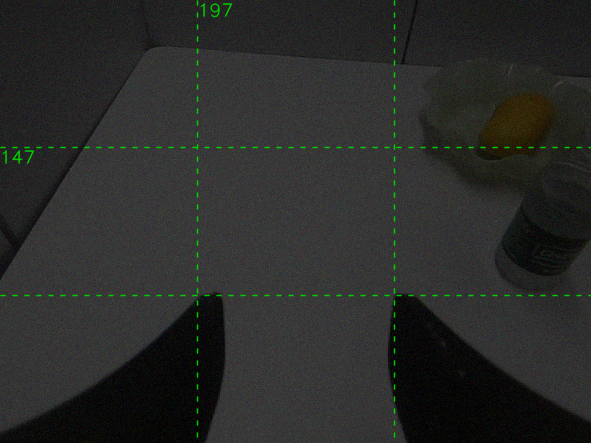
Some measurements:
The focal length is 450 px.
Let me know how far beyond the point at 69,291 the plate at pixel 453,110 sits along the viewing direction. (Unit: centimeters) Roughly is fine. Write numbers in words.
Nineteen centimetres.
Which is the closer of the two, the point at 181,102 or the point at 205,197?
The point at 205,197.
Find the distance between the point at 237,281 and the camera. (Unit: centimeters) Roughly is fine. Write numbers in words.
Forty-two centimetres.
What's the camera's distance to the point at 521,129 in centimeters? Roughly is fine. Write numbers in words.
Fifty-two centimetres.
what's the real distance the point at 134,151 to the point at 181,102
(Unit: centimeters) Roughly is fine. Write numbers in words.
Eleven centimetres.
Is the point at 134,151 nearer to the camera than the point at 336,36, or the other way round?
The point at 134,151.
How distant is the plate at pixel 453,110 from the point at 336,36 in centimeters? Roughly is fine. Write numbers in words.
Twenty-one centimetres.
